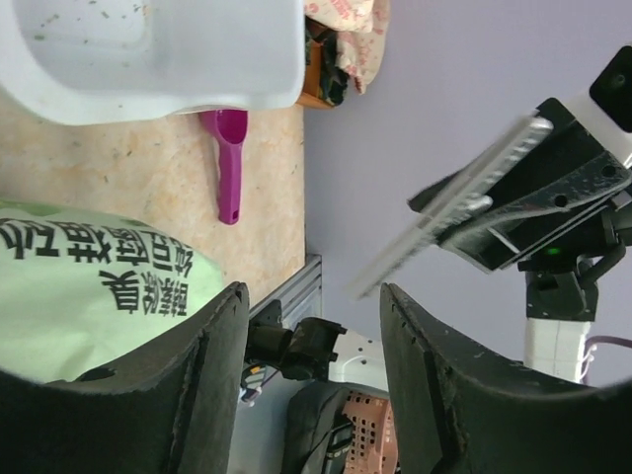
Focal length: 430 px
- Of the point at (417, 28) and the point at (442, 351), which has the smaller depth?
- the point at (442, 351)
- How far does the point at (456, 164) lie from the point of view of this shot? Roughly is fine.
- 802 millimeters
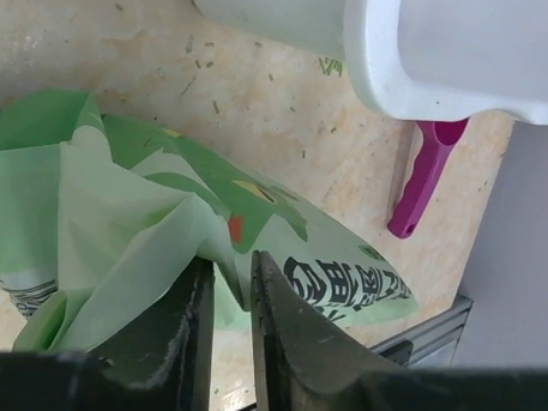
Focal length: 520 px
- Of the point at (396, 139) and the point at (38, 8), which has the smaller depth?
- the point at (38, 8)
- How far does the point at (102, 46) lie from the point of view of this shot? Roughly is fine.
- 259 millimeters
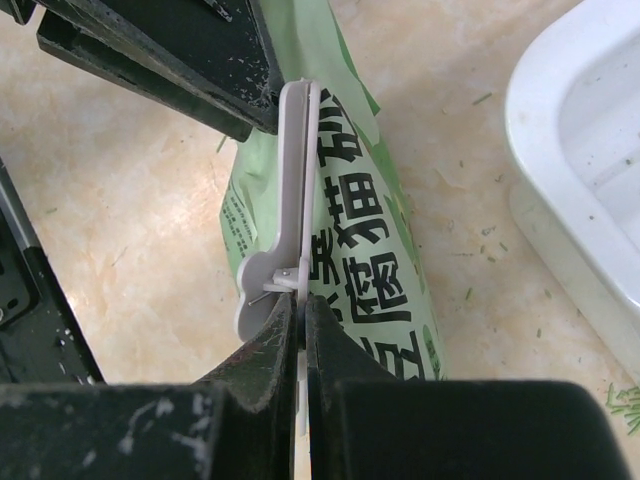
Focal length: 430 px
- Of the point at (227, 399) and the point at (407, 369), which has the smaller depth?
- the point at (227, 399)
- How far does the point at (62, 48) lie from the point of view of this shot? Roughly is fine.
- 147 millimeters
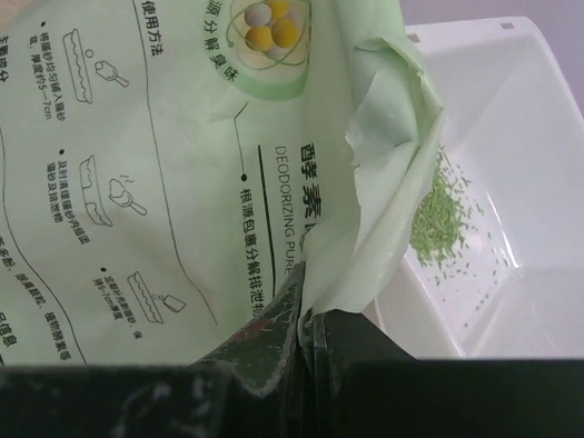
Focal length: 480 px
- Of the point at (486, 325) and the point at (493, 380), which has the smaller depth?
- the point at (493, 380)
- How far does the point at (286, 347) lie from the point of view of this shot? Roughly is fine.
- 85 millimeters
